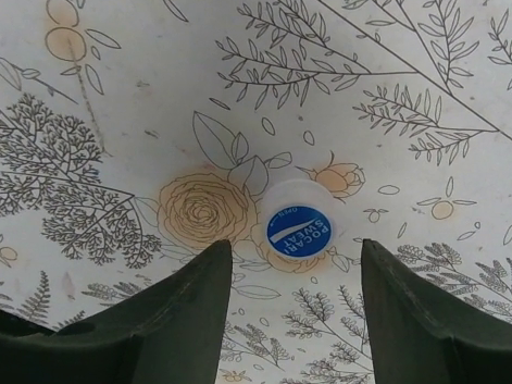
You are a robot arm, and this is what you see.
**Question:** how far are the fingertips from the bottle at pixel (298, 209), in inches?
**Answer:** 0.6 in

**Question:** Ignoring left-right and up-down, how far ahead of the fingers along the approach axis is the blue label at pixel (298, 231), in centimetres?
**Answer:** 1.0 cm

